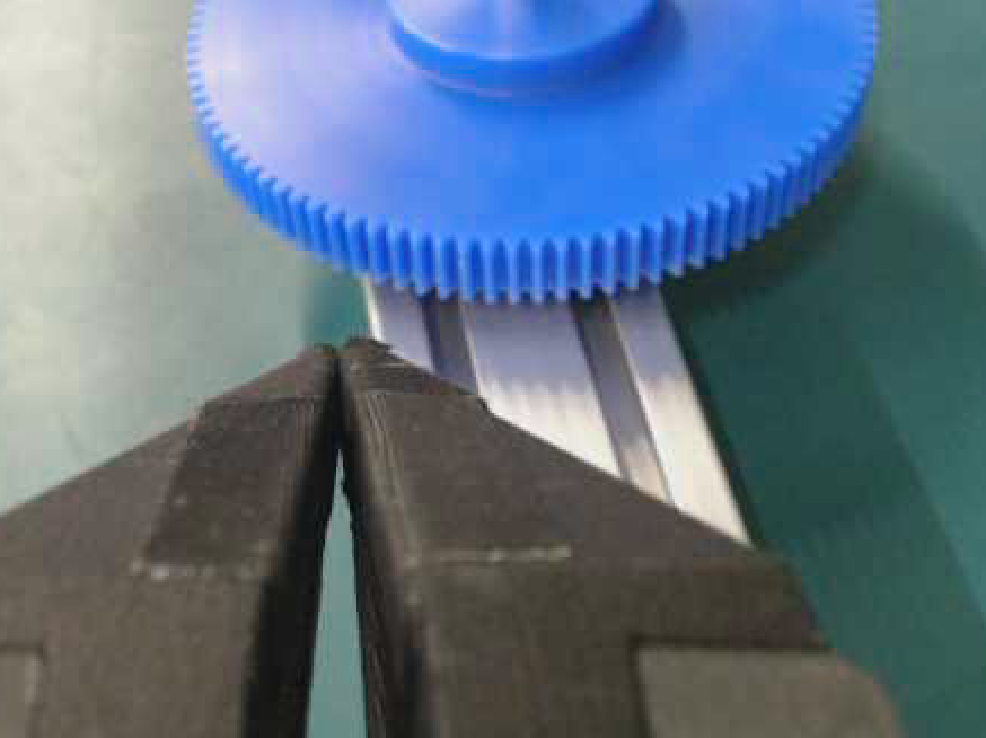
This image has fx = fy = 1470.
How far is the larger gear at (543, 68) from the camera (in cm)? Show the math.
Real size ≈ 14.4 cm
Opposite edges: (190, 68), (872, 68)
Apparent size = 872 - 190 = 682 px
Distance from the camera = focal length × real size / apparent size = 1470 × 14.4 / 682 = 31.0 cm
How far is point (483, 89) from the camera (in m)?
0.307
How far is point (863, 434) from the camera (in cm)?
30.4
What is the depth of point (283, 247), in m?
0.360
